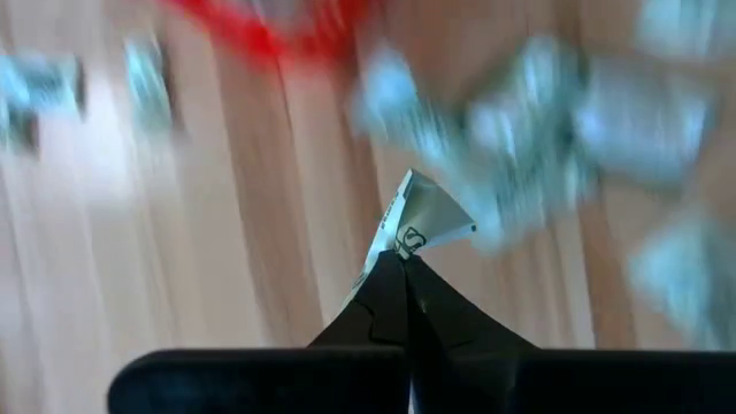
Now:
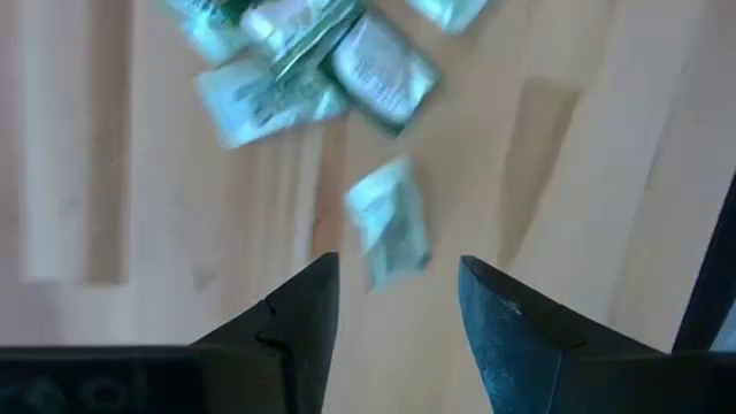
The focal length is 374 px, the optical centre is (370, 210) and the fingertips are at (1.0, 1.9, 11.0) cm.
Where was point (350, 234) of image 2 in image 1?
[647, 322]
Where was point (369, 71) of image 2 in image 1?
[619, 129]
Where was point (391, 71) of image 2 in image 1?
[647, 118]
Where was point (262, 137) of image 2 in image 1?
[514, 243]
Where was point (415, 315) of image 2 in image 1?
out of view
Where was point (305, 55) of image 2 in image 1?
[540, 144]
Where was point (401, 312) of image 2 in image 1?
out of view
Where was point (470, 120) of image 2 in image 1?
out of view
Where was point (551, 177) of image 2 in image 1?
out of view
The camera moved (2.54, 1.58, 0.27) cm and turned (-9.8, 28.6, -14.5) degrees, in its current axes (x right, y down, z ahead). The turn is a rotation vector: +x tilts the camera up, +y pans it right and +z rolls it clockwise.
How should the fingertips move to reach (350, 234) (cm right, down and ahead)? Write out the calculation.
Match in image 1: (647, 322)
Lens distortion: small
Corrected for the turn = (647, 322) rotated by (9.8, -28.6, 14.5) degrees = (398, 272)
Disparity in x = 398 − 350 = 48 px
Pixels from centre = 398 − 370 = 28 px
Depth = (focal length × move right − pixels from centre × move ahead) ÷ disparity = (374 × 2.54 − 28 × 0.27) ÷ 48 = (949.96 − 7.56) ÷ 48 = 942.4 ÷ 48 = 19.6 cm
Right of the camera = (x − centre x) × depth ÷ focal length = (350 − 370) × 19.6 ÷ 374 = -1.0 cm
Down from the camera = (y − centre y) × depth ÷ focal length = (234 − 210) × 19.6 ÷ 374 = 1.3 cm
Offset = (right, down, depth) − fingertips = (-1.0, 1.3, 19.6) − (1.0, 1.9, 11.0) = (-2.0, -0.6, 8.6) cm
Between the fingers? no
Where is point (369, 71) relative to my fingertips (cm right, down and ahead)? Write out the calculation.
Match in image 1: (619, 129)
Lens distortion: small
Corrected for the turn = (619, 129) rotated by (9.8, -28.6, 14.5) degrees = (426, 115)
Disparity in x = 426 − 369 = 57 px
Pixels from centre = 426 − 370 = 56 px
Depth = (focal length × move right − pixels from centre × move ahead) ÷ disparity = (374 × 2.54 − 56 × 0.27) ÷ 57 = (949.96 − 15.12) ÷ 57 = 934.84 ÷ 57 = 16.4 cm
Right of the camera = (x − centre x) × depth ÷ focal length = (369 − 370) × 16.4 ÷ 374 = 0.0 cm
Down from the camera = (y − centre y) × depth ÷ focal length = (71 − 210) × 16.4 ÷ 374 = -6.1 cm
Offset = (right, down, depth) − fingertips = (0.0, -6.1, 16.4) − (1.0, 1.9, 11.0) = (-1.0, -8.0, 5.4) cm
Between the fingers? no
